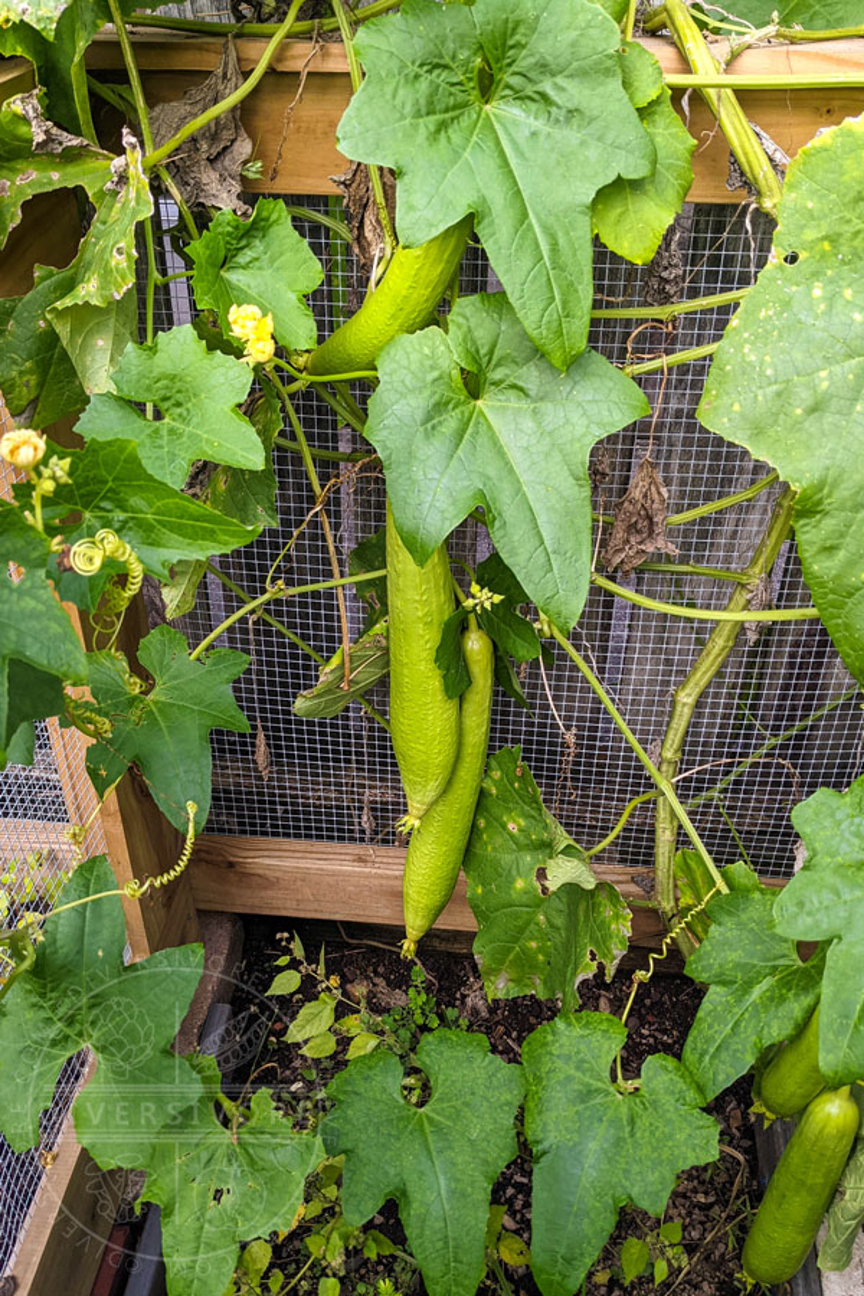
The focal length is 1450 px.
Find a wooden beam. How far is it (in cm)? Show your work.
Location: (339, 884)
Endpoints: (192, 871), (658, 919)
Apparent size = sqrt((658 - 192)**2 + (919 - 871)**2) = 468 px
Physical size ~ 57.4 cm
Distance from the camera = focal length * physical size / apparent size = 1450 * 57.4 / 468 = 177.8 cm
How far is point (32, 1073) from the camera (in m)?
1.173
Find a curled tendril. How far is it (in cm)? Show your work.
Location: (172, 873)
Endpoints: (138, 899), (196, 805)
Apparent size = sqrt((196 - 138)**2 + (899 - 805)**2) = 110 px
Physical size ~ 9.0 cm
Distance from the camera = focal length * physical size / apparent size = 1450 * 9.0 / 110 = 118.6 cm
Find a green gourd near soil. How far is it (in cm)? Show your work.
Location: (451, 805)
Endpoints: (411, 955), (491, 641)
Apparent size = sqrt((491 - 411)**2 + (955 - 641)**2) = 324 px
Physical size ~ 32.3 cm
Distance from the camera = focal length * physical size / apparent size = 1450 * 32.3 / 324 = 144.6 cm
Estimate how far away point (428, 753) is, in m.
1.355
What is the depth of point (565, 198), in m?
1.074
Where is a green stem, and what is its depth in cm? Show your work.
Location: (702, 683)
Endpoints: (658, 899), (788, 488)
Apparent size = sqrt((788 - 658)**2 + (899 - 488)**2) = 431 px
Physical size ~ 42.4 cm
Distance from the camera = focal length * physical size / apparent size = 1450 * 42.4 / 431 = 142.6 cm
